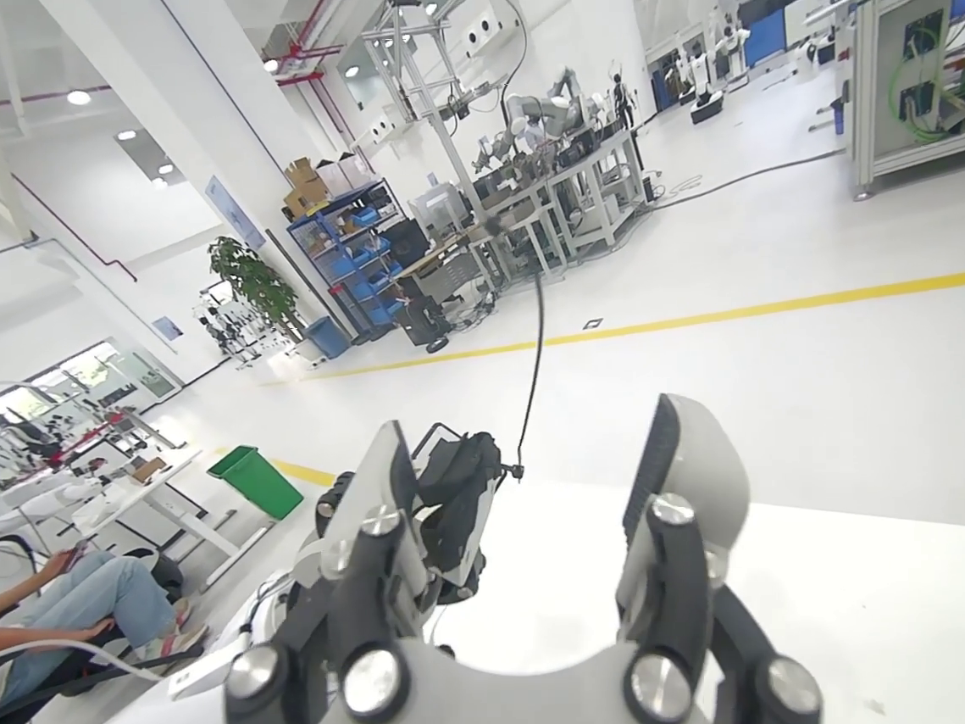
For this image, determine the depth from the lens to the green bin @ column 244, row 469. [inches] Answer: roughly 91.7 in
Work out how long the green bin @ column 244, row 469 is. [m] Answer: roughly 0.524 m
